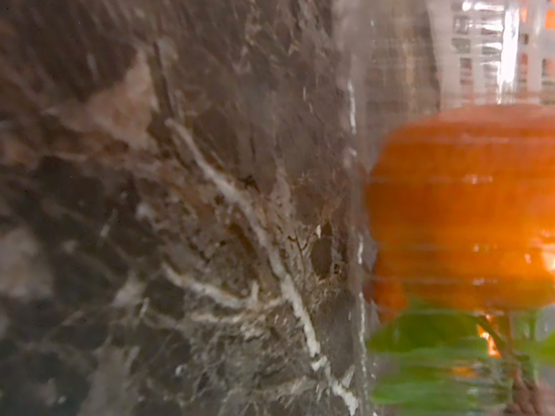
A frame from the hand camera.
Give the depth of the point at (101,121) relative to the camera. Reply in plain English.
The depth of the point at (101,121) is 8.4 cm.
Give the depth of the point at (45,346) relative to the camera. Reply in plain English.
The depth of the point at (45,346) is 7.9 cm.
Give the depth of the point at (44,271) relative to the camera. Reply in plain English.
The depth of the point at (44,271) is 7.8 cm.
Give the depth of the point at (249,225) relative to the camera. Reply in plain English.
The depth of the point at (249,225) is 12.1 cm.
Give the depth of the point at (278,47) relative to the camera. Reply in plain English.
The depth of the point at (278,47) is 12.6 cm.
